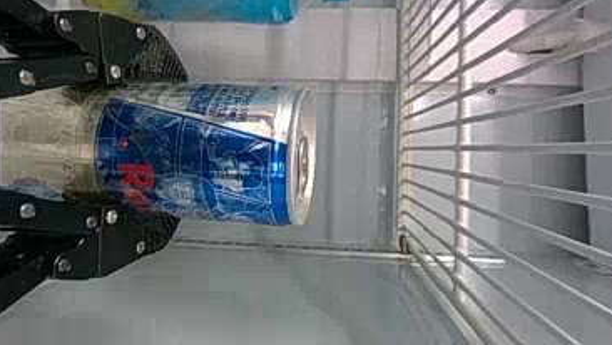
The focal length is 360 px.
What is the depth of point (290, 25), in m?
0.42
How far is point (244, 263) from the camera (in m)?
0.34
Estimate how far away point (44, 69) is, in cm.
10.3
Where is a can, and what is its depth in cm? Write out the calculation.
Position in the image: (201, 153)
Opposite edges: (205, 84), (205, 216)
Apparent size = 216 − 84 = 132 px
Real size ≈ 4.9 cm
Depth = focal length × real size / apparent size = 360 × 4.9 / 132 = 13.4 cm
